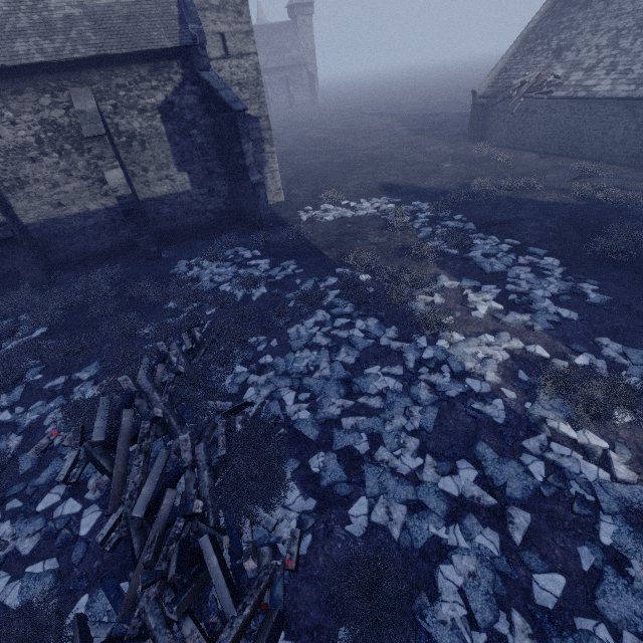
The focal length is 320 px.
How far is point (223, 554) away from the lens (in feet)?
16.0

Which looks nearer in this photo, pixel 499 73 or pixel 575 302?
pixel 575 302

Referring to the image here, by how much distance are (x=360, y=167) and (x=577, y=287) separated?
56.1 ft

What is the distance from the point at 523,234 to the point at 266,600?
13.1m

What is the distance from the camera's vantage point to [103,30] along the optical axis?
10.7 meters

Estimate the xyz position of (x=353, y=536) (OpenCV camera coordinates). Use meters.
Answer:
(0.49, 3.29, 4.93)

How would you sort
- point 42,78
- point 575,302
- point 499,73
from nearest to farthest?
point 575,302
point 42,78
point 499,73

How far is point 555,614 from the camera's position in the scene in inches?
158

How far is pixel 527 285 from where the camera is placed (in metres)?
9.23

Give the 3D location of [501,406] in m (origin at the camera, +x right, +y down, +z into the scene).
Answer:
(3.52, 1.66, 6.28)

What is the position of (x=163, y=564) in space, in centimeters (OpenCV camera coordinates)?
(-225, 345, 457)

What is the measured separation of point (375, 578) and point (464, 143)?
28002 mm

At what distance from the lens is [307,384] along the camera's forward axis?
730 centimetres

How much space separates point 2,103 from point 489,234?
57.3 ft

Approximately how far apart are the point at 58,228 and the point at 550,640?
17932 mm

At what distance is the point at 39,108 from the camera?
11.1 metres

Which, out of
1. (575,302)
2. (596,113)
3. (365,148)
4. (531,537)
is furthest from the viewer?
(365,148)

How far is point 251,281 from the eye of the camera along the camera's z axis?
1100cm

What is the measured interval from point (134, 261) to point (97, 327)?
4807mm

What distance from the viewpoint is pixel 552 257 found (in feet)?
34.1

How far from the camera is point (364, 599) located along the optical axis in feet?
13.8

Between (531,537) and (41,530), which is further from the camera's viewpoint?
(41,530)

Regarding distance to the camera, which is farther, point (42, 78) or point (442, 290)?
point (42, 78)
